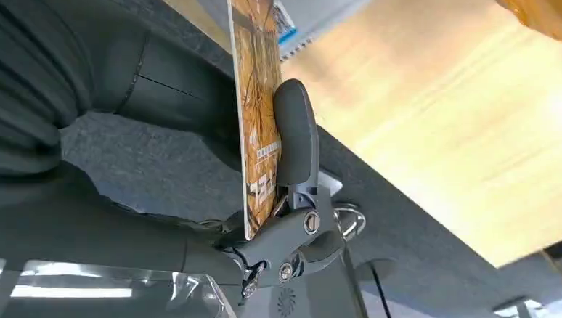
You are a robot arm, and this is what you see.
Depth of the point at column 542, row 47 from the viewer?
Approximately 22.1 centimeters
How far does the point at column 87, row 144 lie from the point of view of this shot?
Approximately 113.9 centimeters
Looking at this photo, is the point at column 388, row 101 farther from the camera than the point at column 196, row 212?
No
How far does the point at column 330, row 290 lie from the point of view of this shot?
Approximately 102.4 centimeters
Along the viewing direction, how far away is the point at column 164, row 165?
Approximately 126.2 centimeters
Under 32 centimeters from the camera, the point at column 441, row 47?
Yes
